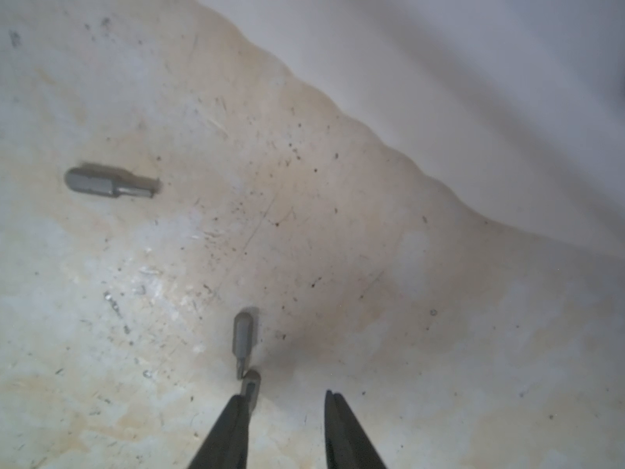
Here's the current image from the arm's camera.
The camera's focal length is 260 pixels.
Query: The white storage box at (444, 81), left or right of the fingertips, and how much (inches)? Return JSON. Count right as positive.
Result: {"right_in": 1.9}
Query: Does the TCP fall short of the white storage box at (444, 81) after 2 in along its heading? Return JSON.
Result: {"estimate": false}
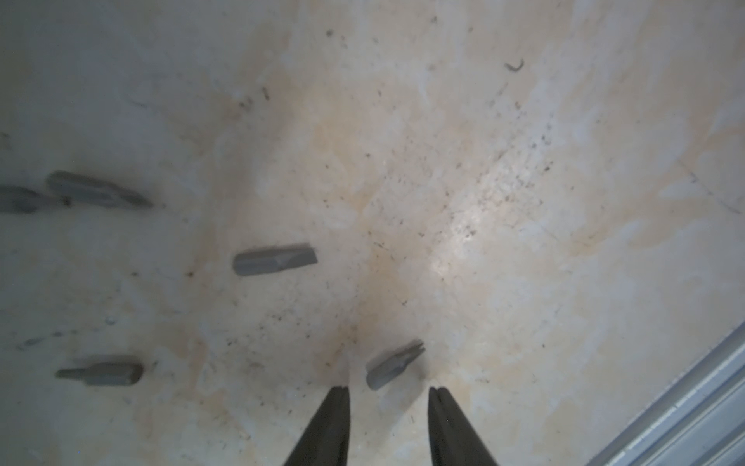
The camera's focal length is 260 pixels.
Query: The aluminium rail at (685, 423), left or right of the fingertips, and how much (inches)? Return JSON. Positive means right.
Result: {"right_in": 5.5}
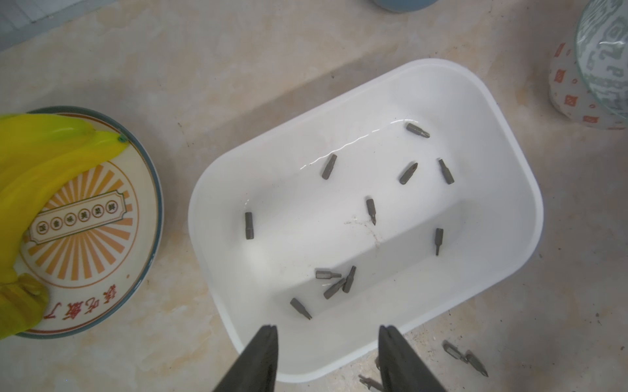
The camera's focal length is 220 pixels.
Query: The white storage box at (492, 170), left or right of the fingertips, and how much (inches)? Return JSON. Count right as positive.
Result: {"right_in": 5.3}
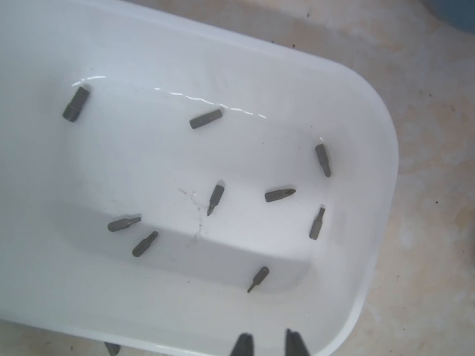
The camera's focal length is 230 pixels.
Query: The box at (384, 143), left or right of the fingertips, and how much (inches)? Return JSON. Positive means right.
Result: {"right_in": 2.5}
